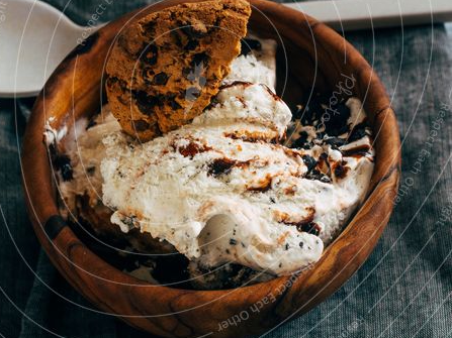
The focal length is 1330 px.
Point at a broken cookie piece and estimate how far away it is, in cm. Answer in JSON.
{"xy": [173, 64], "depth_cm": 45.7}
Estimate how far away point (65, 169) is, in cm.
48.0
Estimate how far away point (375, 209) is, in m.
0.45
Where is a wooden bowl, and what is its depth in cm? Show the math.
Location: (241, 304)
Endpoints: (47, 249), (395, 119)
Size in pixels = √((395 - 47)² + (249 - 119)²) = 371 px
Actual size ≈ 12.8 cm
Distance = focal length · actual size / size in pixels = 1330 · 12.8 / 371 = 45.9 cm
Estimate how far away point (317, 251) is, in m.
0.44
